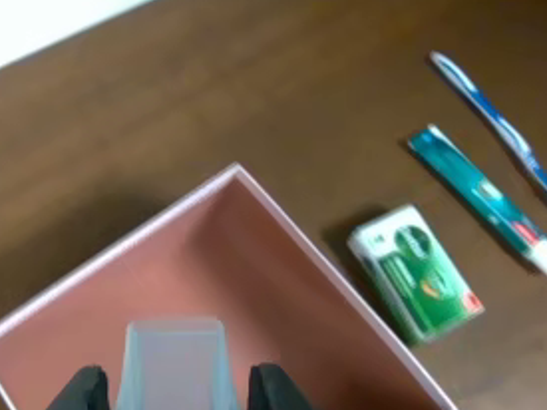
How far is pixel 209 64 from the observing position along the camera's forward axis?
0.558 meters

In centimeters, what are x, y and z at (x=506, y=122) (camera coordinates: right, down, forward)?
(19.6, -7.1, 57.7)

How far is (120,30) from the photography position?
1.822ft

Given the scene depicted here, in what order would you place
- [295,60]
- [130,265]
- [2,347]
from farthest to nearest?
[295,60] → [130,265] → [2,347]

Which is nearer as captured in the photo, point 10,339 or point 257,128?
point 10,339

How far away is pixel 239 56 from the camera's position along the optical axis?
568 mm

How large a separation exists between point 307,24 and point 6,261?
0.340 metres

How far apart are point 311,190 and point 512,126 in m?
0.198

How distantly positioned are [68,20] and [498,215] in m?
0.383

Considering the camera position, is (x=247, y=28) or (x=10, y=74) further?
(x=247, y=28)

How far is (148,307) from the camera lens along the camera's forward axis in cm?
45.5

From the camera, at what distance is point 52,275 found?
1.480 feet

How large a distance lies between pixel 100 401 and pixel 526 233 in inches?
19.16

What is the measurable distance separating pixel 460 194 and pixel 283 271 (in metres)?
0.186

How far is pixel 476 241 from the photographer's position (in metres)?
0.534

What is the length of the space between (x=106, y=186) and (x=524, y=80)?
0.392m

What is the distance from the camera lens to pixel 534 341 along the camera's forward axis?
0.507 m

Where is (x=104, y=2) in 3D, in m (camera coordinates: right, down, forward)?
(-0.147, -0.176, 0.539)

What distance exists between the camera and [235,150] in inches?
20.70

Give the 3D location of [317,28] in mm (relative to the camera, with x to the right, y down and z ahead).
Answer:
(39, -163, 599)

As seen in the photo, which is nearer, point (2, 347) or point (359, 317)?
point (2, 347)

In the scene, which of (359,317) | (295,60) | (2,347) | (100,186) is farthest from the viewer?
(295,60)

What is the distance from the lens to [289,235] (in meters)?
0.409
